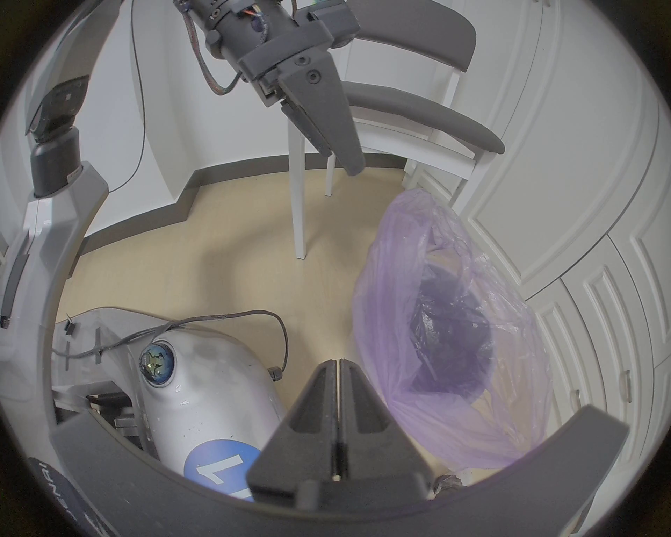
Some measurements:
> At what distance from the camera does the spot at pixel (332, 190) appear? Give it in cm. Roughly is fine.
I'd estimate 79 cm.
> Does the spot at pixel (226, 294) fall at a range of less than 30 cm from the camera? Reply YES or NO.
NO
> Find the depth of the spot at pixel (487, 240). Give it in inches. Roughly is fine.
It's about 20 in away.
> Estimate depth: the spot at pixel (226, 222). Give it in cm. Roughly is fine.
Roughly 62 cm.
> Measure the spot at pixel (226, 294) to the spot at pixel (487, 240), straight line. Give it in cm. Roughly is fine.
Roughly 85 cm.
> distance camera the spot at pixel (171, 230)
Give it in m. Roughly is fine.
The camera is 0.57 m from the spot at pixel (171, 230).
